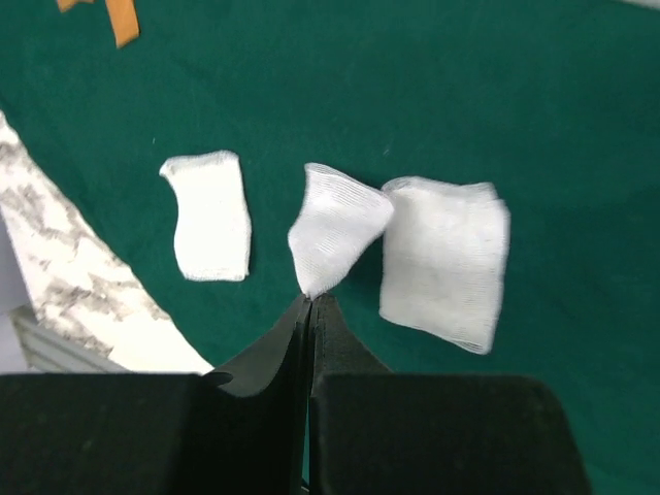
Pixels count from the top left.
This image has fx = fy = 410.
Q: Is the surface at column 367, row 306 nearer the camera than the surface at column 560, row 70, or is it the reverse?
A: Closer: the surface at column 560, row 70
Q: The surface at column 69, row 44 or the surface at column 540, row 220, farther from camera?
A: It's the surface at column 69, row 44.
Q: Please tell me the depth of the surface at column 267, row 31 as seen from the camera.
A: Looks like 16.7 centimetres.
Q: Say the depth of the surface at column 225, row 73.
A: It's 18.4 centimetres away.
Q: the depth at the surface at column 111, row 169?
A: 24.4 centimetres.
Q: how far is it the surface at column 225, row 73 to the surface at column 111, row 169
A: Straight line: 10.9 centimetres.
